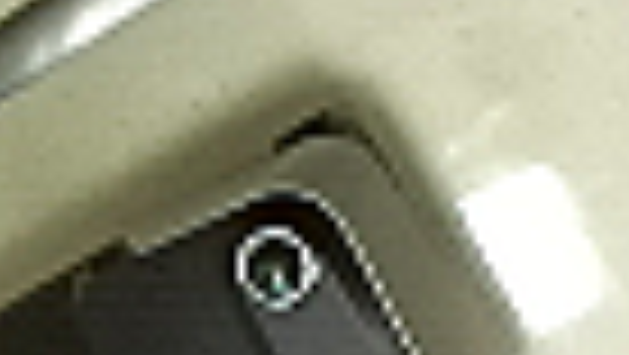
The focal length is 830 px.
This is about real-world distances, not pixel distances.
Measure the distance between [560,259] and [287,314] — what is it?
1.122 ft

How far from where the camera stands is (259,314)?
0.594 m

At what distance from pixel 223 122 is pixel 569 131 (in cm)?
33.8

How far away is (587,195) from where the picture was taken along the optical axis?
0.812 metres

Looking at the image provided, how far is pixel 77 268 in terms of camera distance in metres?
0.709

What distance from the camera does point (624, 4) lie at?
791 millimetres

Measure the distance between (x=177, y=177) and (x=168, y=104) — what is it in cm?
8.0

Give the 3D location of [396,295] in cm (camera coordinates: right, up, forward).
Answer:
(5.6, -8.4, 58.7)

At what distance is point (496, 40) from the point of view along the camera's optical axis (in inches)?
31.97

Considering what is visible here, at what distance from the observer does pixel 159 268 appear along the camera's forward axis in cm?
61.5

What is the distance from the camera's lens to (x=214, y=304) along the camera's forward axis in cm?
60.3

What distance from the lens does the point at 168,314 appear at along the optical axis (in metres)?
0.613

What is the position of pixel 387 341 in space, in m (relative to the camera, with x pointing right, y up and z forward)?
(0.049, -0.113, 0.570)

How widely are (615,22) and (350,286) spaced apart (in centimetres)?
38.5

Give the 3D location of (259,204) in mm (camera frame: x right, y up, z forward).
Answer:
(-40, -20, 586)

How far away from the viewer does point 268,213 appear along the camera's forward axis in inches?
23.03

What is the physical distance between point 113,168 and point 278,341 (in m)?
0.402

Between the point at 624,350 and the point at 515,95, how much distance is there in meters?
0.264
